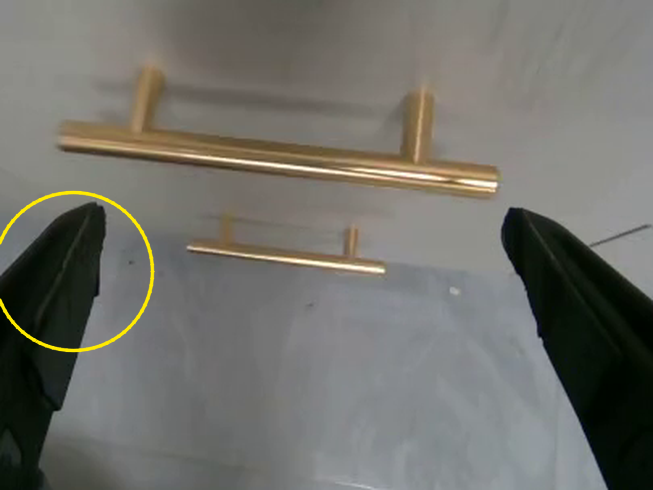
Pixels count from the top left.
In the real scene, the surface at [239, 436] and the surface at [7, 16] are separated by 50 centimetres, point to point.
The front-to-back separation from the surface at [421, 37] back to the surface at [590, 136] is 6 centimetres.
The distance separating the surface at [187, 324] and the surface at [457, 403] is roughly 31 centimetres.
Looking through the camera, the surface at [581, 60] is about 17 centimetres away.
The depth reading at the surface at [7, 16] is 17 centimetres.
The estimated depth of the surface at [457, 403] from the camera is 59 centimetres.
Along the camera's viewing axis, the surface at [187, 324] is 59 centimetres out.
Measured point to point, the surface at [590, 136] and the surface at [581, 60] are 6 centimetres apart.
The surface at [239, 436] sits 57 centimetres from the camera.
